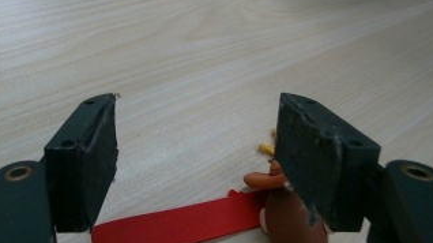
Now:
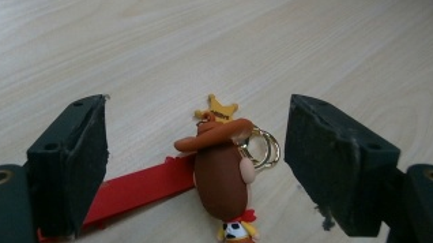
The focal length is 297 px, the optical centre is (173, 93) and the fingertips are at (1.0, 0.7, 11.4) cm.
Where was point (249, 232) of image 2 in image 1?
out of view
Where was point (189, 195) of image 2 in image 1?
[254, 235]
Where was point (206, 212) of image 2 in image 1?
out of view
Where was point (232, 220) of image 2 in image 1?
out of view
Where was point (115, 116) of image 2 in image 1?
[177, 140]
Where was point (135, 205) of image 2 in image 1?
[197, 240]
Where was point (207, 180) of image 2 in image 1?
[281, 224]
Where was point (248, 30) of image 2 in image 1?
[310, 66]
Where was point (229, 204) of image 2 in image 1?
out of view
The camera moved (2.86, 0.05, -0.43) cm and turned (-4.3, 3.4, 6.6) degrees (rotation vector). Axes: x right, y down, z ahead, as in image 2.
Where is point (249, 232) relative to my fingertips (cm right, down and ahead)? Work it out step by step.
Same point in image 1: out of view, so can't triangulate
Estimated depth ≈ 12.8 cm
Right of the camera = (x − centre x) × depth ÷ focal length = (249 − 173) × 12.8 ÷ 297 = 3.3 cm
Down from the camera = (y − centre y) × depth ÷ focal length = (232 − 93) × 12.8 ÷ 297 = 6.0 cm
Offset = (right, down, depth) − fingertips = (3.3, 6.0, 12.8) − (1.0, 0.7, 11.4) = (2.3, 5.3, 1.4) cm
Would closing now pinch that exact spot? no
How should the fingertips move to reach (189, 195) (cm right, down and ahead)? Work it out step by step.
Same point in image 1: (254, 235)
Lens distortion: small
With the camera's turn undone = (254, 235) rotated by (4.3, -3.4, -6.6) degrees = (247, 198)
Disparity in x = 247 − 189 = 58 px
Pixels from centre = 247 − 173 = 74 px
Depth = (focal length × move right − pixels from centre × move ahead) ÷ disparity = (297 × 2.86 − 74 × (-0.43)) ÷ 58 = (849.42 − (-31.82)) ÷ 58 = 881.24 ÷ 58 = 15.2 cm
Right of the camera = (x − centre x) × depth ÷ focal length = (189 − 173) × 15.2 ÷ 297 = 0.8 cm
Down from the camera = (y − centre y) × depth ÷ focal length = (195 − 93) × 15.2 ÷ 297 = 5.2 cm
Offset = (right, down, depth) − fingertips = (0.8, 5.2, 15.2) − (1.0, 0.7, 11.4) = (-0.2, 4.5, 3.8) cm
Would closing now pinch that exact spot? no
